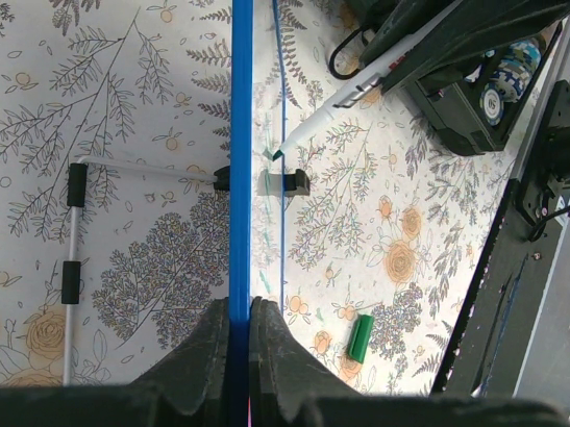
- measured fingertip distance to the marker at column 365, row 82: 125 mm
